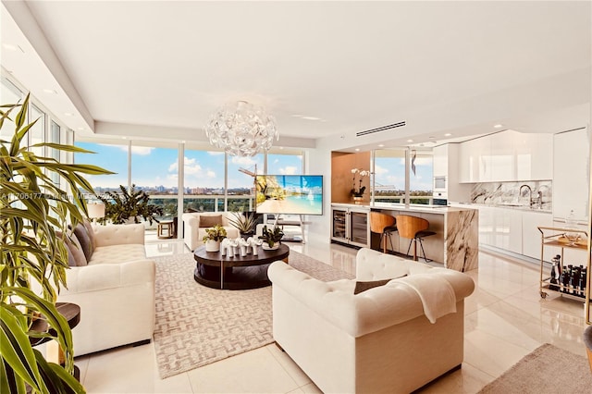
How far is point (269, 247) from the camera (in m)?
4.342
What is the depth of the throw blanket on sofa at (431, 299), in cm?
179.2
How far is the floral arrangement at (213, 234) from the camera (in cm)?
407.8
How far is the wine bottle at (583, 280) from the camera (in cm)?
332.5
